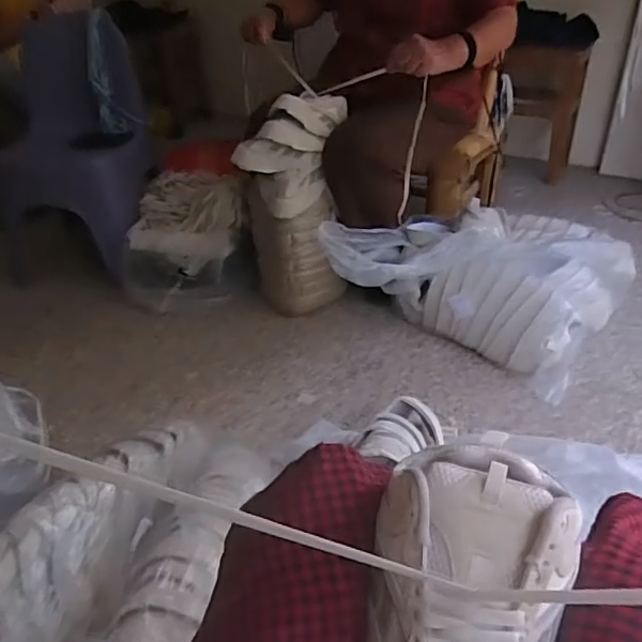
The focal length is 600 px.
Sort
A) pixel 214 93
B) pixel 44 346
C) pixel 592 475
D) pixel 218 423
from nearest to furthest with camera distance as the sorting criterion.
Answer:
pixel 592 475 < pixel 218 423 < pixel 44 346 < pixel 214 93

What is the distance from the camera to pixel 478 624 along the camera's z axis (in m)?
0.332

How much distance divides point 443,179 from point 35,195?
1.004m

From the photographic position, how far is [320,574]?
381 mm

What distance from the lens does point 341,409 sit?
1141 mm

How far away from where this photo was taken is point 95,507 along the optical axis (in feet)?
2.610

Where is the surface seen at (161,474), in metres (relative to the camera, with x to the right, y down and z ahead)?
(-0.230, 0.221, 0.869)

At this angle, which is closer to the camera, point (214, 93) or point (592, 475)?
point (592, 475)

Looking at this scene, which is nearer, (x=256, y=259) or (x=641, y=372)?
(x=641, y=372)

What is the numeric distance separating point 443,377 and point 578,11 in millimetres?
1216

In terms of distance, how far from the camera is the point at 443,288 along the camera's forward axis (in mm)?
1240

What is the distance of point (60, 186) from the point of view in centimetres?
152.2

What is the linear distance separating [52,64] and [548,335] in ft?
4.320

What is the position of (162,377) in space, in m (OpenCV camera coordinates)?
(-0.345, 0.122, 1.312)

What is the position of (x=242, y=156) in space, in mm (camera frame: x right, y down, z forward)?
(-156, -325, 1197)

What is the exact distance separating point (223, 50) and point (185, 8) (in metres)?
0.233

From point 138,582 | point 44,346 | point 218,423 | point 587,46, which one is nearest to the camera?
point 138,582

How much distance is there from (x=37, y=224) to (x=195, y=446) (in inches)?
35.72

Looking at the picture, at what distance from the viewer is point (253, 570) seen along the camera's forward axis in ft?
1.267

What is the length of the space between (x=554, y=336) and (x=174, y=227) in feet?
2.876

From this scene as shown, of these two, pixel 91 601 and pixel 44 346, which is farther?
pixel 44 346

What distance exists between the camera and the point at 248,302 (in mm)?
1360

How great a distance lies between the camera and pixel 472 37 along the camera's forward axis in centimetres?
117.6
